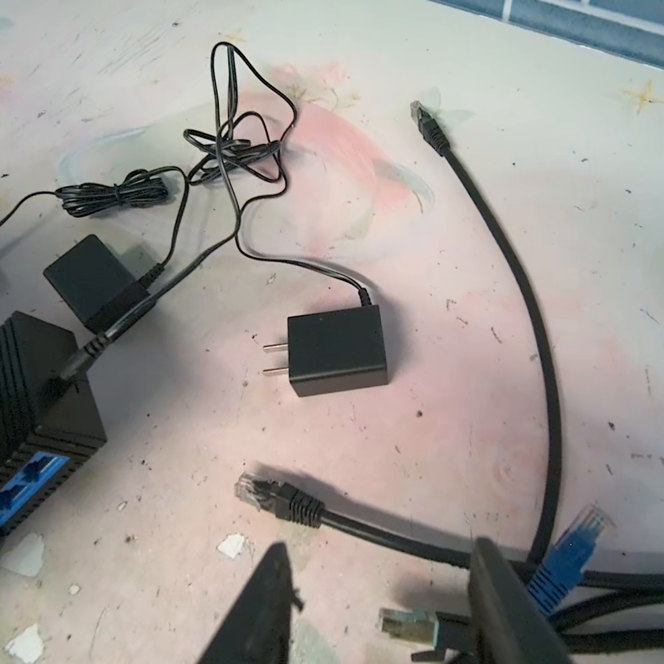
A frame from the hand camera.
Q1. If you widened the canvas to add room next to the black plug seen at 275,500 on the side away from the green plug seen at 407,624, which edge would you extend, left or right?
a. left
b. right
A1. a.

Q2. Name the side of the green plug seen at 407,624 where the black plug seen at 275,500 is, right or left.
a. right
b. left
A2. b.

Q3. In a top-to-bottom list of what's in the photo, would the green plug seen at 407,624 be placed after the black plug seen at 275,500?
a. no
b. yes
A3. b.

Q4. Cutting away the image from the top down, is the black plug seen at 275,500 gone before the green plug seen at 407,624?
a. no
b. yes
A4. b.

